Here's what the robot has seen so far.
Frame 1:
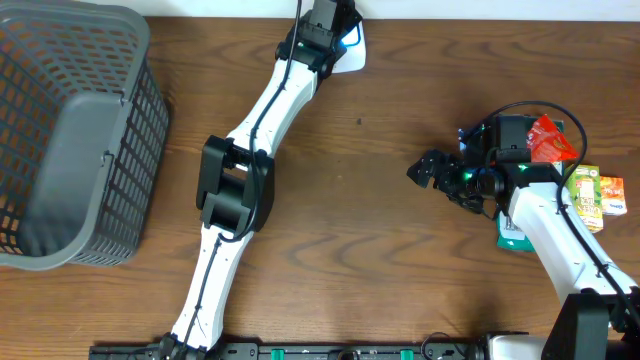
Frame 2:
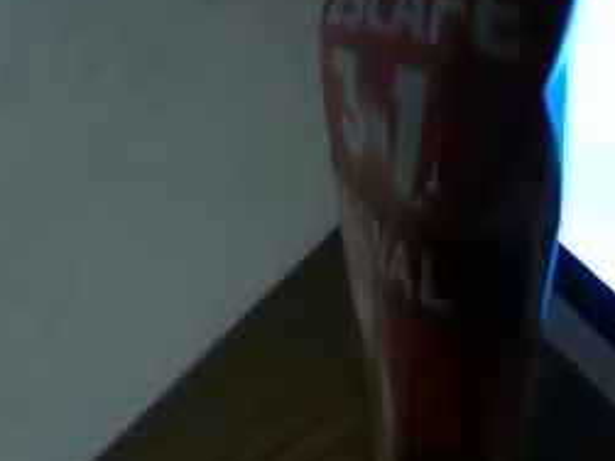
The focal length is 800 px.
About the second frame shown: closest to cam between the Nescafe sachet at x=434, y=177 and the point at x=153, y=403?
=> The Nescafe sachet at x=434, y=177 is closest.
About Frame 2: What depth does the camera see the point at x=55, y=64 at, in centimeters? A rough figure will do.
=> The depth is 18 cm.
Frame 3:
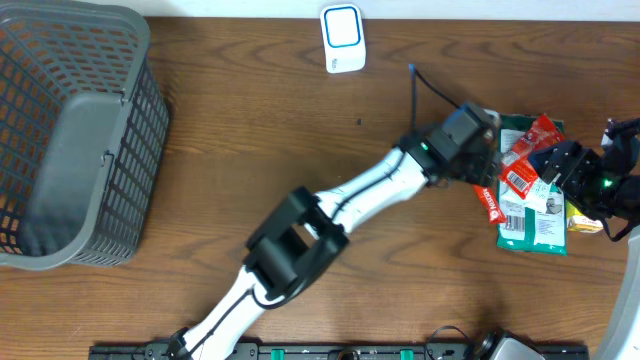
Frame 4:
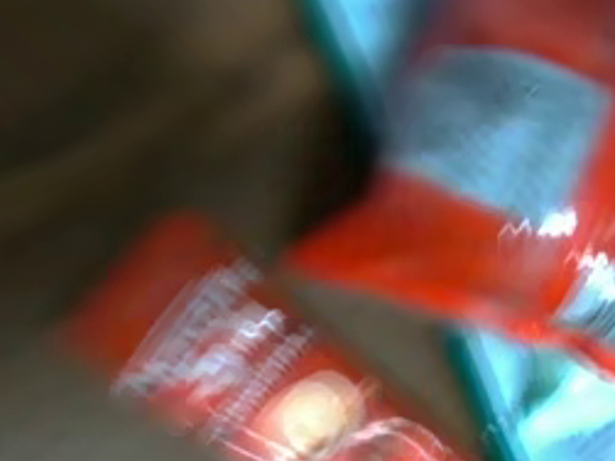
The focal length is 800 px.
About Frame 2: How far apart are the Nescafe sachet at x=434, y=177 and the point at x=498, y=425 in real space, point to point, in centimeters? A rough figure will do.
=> I'd say 2 cm.
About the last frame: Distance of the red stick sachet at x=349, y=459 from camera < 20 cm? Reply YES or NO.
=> YES.
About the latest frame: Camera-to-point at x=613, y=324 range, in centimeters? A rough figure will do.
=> It's 16 cm away.
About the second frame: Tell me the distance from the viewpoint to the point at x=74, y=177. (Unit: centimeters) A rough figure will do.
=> It's 21 cm away.
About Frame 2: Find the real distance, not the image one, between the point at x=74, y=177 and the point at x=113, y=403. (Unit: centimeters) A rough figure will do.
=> The distance is about 12 cm.
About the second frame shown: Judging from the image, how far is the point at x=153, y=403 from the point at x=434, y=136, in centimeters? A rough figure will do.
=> Roughly 27 cm.
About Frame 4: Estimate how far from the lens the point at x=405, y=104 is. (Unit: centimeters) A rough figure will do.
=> Roughly 17 cm from the viewpoint.
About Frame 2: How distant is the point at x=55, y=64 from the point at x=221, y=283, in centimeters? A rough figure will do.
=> Just about 10 cm.
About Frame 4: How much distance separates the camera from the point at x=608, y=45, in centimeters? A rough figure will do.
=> 15 cm, roughly.
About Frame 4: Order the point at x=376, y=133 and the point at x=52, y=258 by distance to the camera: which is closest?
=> The point at x=52, y=258 is closer.
